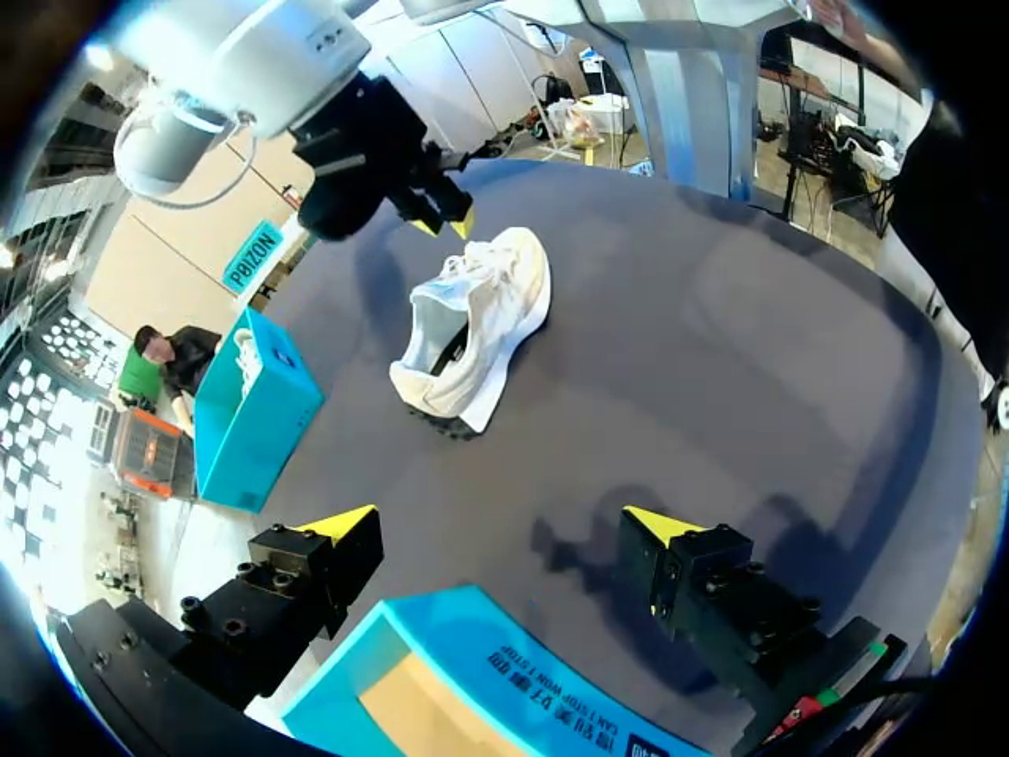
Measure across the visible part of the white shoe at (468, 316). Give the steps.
Physical span ~ 13.5 cm
Endpoints: (414, 287), (518, 344)
Apparent span = sqrt((518 - 414)**2 + (344 - 287)**2) = 119 px
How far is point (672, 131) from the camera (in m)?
0.53
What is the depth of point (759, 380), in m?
0.28
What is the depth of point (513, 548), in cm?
31.6
